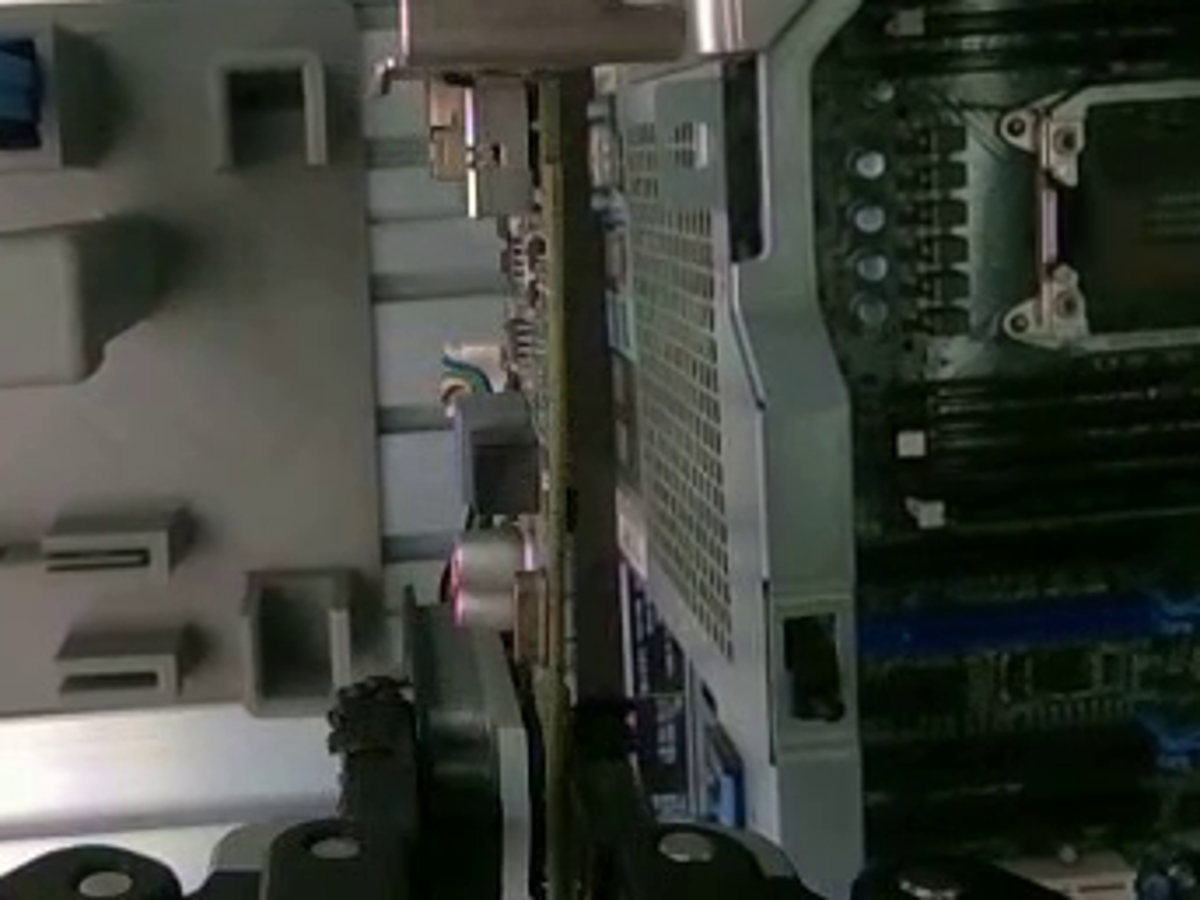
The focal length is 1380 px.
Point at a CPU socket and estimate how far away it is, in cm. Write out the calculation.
Location: (1184, 187)
Edges: (1168, 82), (1168, 344)
Size in pixels = 344 − 82 = 262 px
Actual size ≈ 7.5 cm
Depth = focal length × actual size / size in pixels = 1380 × 7.5 / 262 = 39.5 cm
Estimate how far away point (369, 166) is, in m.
0.407
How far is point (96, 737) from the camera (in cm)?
42.2
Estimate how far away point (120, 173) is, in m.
0.399
